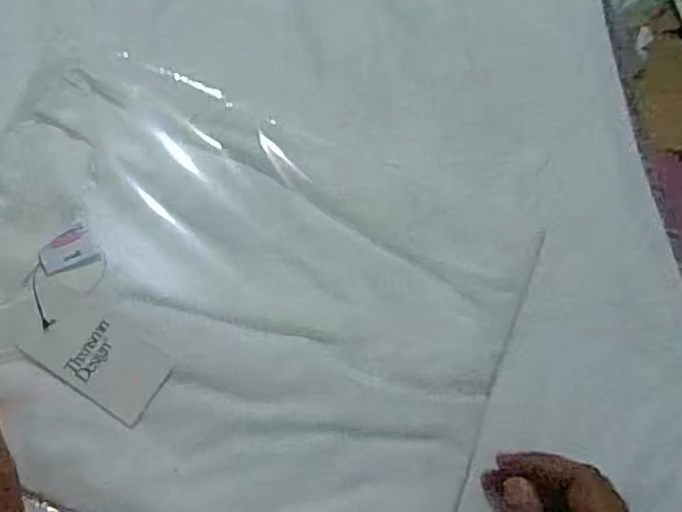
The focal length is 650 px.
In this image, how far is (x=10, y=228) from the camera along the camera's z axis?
34.8 centimetres

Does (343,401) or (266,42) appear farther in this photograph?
(266,42)

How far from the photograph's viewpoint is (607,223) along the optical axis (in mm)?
463

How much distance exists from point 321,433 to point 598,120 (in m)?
0.297

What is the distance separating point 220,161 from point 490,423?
0.222 metres

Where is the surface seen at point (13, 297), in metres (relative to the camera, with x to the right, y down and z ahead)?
(-0.181, 0.022, 0.334)

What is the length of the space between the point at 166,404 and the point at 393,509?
0.446ft

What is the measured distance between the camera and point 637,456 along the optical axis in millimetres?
405

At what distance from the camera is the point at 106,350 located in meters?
0.339

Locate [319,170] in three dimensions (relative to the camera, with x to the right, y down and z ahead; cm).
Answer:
(-1.6, -5.1, 41.8)

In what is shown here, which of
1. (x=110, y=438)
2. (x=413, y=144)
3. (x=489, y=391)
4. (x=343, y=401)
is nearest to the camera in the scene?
(x=110, y=438)

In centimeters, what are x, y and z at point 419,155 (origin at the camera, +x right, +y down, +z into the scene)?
(4.7, -6.1, 44.9)

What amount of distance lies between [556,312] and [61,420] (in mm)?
303

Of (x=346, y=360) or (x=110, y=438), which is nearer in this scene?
(x=110, y=438)

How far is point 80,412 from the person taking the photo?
1.069 ft

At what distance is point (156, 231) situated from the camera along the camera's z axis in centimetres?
37.0

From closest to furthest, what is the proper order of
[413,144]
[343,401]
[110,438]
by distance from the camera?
[110,438] < [343,401] < [413,144]

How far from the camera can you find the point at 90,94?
399 mm

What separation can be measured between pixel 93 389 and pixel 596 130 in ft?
1.231

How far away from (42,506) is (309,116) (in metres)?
0.289

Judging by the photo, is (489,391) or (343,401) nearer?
(343,401)

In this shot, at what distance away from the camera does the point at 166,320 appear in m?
0.351

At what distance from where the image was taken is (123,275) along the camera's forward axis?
355mm
